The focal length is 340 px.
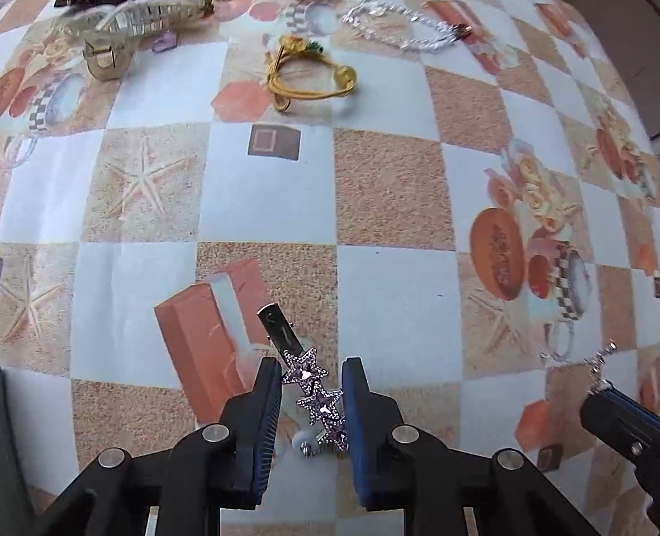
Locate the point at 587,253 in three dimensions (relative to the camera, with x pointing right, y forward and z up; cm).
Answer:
(18.5, 19.7, 1.2)

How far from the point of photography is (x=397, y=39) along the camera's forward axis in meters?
0.203

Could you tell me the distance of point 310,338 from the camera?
0.494 feet

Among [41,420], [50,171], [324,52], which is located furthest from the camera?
[324,52]

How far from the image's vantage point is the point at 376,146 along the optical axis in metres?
0.178

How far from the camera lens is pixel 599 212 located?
210 millimetres

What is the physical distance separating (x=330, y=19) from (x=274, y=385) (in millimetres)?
232

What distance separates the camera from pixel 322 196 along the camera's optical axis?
165mm

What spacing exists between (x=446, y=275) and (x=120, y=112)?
20.0 centimetres

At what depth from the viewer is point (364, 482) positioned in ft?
0.225

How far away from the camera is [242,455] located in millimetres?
72

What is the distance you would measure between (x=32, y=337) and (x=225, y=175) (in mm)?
130

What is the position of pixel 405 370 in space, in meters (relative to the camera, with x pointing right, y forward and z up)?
(0.036, 0.156, -0.048)

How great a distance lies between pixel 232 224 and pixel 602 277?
25.2 centimetres

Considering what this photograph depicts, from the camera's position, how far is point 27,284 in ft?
0.412

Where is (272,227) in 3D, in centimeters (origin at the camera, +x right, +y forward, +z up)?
(-2.7, 15.7, 1.9)

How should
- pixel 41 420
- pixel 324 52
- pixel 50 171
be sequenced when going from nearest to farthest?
pixel 41 420 < pixel 50 171 < pixel 324 52

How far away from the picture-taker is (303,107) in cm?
17.5

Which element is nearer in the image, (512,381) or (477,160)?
(512,381)

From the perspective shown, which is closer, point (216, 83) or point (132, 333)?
point (132, 333)

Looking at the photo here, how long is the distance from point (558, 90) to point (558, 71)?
0.037 metres

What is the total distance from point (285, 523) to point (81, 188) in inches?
7.74

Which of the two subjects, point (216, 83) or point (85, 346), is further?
point (216, 83)
